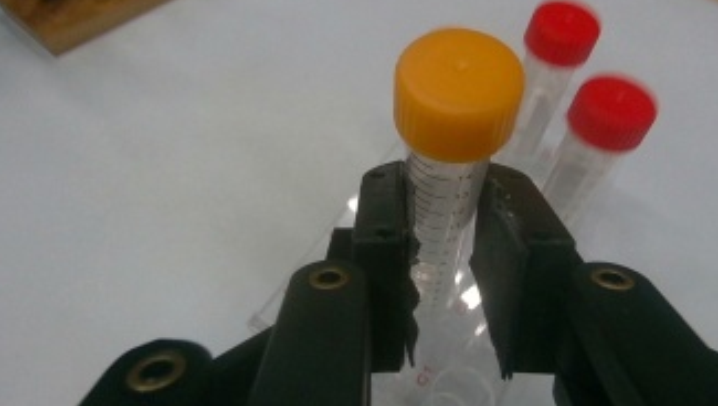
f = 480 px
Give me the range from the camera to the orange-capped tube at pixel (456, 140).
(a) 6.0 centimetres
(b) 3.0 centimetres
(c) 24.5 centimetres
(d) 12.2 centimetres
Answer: a
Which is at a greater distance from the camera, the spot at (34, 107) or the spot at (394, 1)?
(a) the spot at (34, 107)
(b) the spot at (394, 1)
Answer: b
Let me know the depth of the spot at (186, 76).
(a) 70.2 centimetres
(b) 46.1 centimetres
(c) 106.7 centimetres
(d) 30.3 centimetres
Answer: d
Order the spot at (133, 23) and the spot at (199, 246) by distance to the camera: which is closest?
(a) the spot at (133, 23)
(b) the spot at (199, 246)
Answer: b
